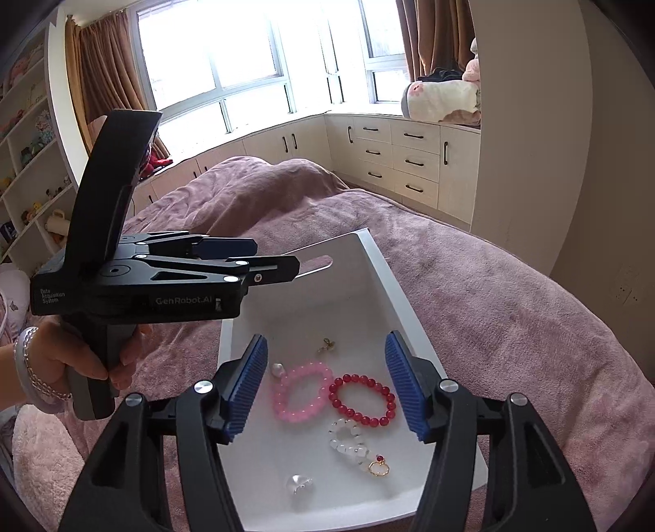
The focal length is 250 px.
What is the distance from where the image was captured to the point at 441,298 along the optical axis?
0.999ft

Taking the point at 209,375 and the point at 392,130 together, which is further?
the point at 392,130

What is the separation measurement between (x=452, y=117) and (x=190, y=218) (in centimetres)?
119.7

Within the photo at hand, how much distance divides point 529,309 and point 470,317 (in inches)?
3.76

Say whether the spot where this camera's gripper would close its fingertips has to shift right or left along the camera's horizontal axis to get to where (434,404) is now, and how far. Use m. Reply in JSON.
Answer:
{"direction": "right", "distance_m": 0.033}

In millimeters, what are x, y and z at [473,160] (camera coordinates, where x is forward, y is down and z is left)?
(989, -549, -715)

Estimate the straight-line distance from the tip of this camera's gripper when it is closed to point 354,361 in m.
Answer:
0.17

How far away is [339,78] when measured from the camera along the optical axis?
2129mm

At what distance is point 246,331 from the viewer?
27.1 centimetres

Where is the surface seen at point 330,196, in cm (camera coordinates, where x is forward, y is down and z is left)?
(63.2, -19.7, -0.9)

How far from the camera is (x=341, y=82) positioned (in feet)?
7.10

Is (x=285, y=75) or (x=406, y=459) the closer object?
(x=406, y=459)

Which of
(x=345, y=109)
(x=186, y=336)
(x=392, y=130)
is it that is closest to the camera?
(x=186, y=336)

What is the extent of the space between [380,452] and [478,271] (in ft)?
0.91

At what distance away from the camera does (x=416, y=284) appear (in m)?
0.33

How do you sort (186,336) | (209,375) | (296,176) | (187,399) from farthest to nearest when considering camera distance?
(296,176)
(186,336)
(209,375)
(187,399)

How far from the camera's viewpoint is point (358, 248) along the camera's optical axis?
12.21 inches

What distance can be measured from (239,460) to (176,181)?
1.77m

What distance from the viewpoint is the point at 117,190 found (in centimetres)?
8.3

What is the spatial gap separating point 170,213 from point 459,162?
4.389ft

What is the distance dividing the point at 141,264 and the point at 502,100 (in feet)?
2.95

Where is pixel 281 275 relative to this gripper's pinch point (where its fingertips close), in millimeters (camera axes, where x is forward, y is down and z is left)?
(37, -34, 31)

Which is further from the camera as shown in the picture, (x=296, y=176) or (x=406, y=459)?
(x=296, y=176)

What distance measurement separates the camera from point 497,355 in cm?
22.7

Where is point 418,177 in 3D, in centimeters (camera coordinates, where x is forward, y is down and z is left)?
(137.3, -57.4, -55.0)

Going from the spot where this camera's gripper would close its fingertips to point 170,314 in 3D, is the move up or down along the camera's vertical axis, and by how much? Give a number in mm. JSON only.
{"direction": "up", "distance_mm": 18}

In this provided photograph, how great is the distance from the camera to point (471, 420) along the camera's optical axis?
5.4cm
